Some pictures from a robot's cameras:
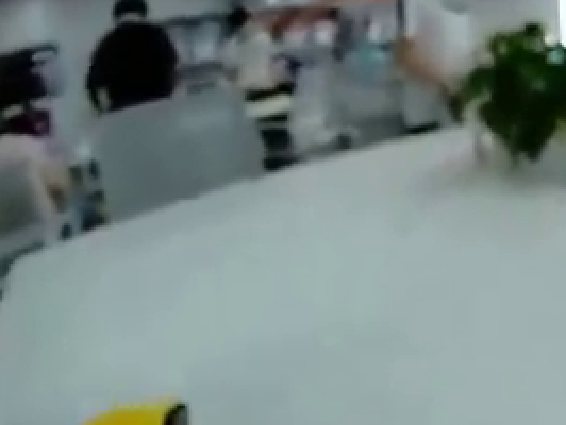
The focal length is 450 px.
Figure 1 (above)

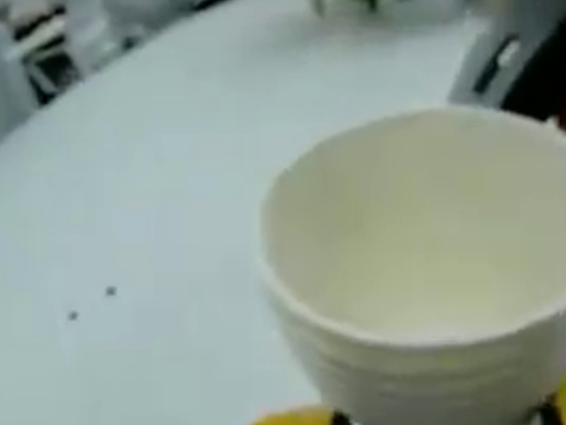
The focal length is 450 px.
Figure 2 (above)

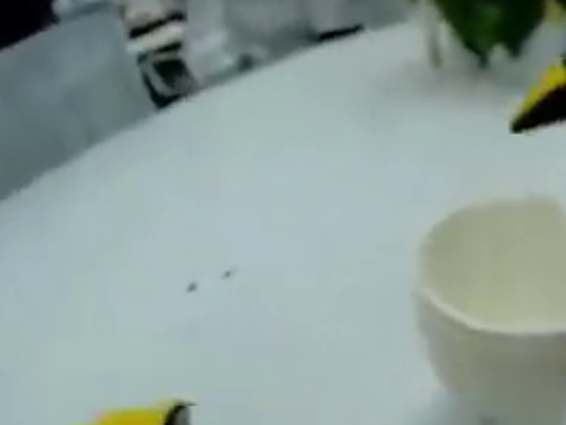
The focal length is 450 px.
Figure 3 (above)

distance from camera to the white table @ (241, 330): 31 centimetres
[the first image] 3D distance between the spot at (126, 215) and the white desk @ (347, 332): 80 centimetres
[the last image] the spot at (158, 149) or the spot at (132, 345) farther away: the spot at (158, 149)
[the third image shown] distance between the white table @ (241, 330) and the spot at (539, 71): 58 centimetres
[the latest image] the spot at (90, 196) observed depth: 62 centimetres
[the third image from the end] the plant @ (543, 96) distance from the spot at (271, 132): 229 centimetres
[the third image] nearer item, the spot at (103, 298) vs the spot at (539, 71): the spot at (103, 298)
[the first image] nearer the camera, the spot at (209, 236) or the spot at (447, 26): the spot at (209, 236)
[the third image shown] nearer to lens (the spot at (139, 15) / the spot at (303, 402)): the spot at (303, 402)
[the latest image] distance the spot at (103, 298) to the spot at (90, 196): 27 centimetres
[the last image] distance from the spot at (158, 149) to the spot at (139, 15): 331 centimetres
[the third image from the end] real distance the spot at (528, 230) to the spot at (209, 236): 56 centimetres
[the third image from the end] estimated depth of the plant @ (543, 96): 69 centimetres
